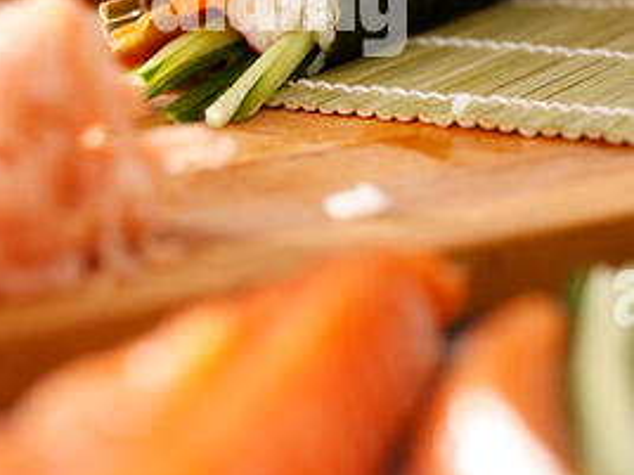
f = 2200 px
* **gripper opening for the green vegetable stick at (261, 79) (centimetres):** 1.0
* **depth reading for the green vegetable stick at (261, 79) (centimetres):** 62.5
